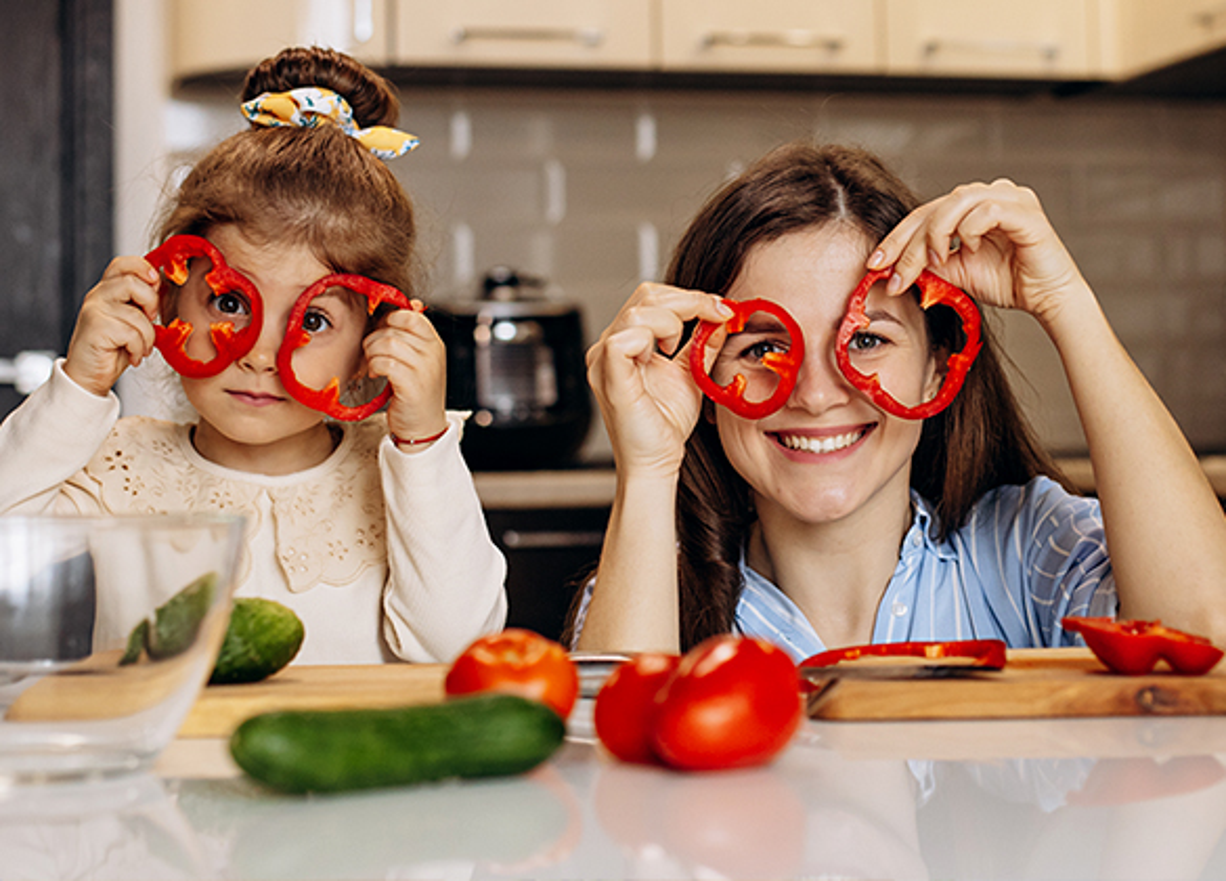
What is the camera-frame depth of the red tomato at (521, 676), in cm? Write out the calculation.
Edges: (449, 669), (578, 695)
Real size parallel to the image plane ~ 7.7 cm
Size in the image = sqrt((578 - 449)**2 + (695 - 669)**2) = 132 px
Focal length ~ 1230 px
Depth = focal length * real size / size in the image = 1230 * 7.7 / 132 = 71.8 cm
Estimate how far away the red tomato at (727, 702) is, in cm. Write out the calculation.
Edges: (655, 710), (802, 710)
Real size parallel to the image plane ~ 7.7 cm
Size in the image = 802 - 655 = 147 px
Depth = focal length * real size / size in the image = 1230 * 7.7 / 147 = 64.4 cm
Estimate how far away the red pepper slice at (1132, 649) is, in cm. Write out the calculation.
Edges: (1061, 621), (1222, 656)
Real size parallel to the image plane ~ 11.9 cm
Size in the image = sqrt((1222 - 1061)**2 + (656 - 621)**2) = 165 px
Depth = focal length * real size / size in the image = 1230 * 11.9 / 165 = 88.7 cm
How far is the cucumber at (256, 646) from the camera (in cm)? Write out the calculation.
Edges: (209, 682), (301, 621)
Real size parallel to the image plane ~ 7.7 cm
Size in the image = sqrt((301 - 209)**2 + (682 - 621)**2) = 110 px
Depth = focal length * real size / size in the image = 1230 * 7.7 / 110 = 86.1 cm
